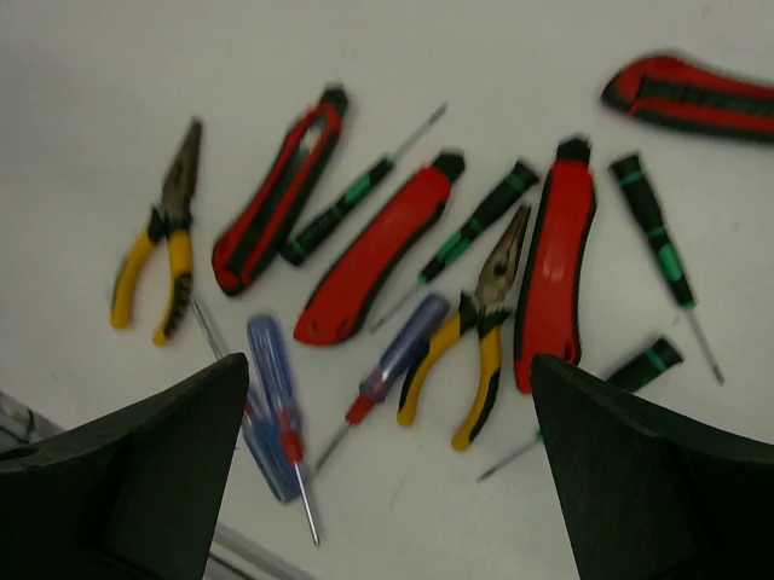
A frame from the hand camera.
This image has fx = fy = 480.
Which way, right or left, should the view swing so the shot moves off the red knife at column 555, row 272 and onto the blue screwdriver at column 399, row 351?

Left

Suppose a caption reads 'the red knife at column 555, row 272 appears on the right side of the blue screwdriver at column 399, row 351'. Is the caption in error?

No

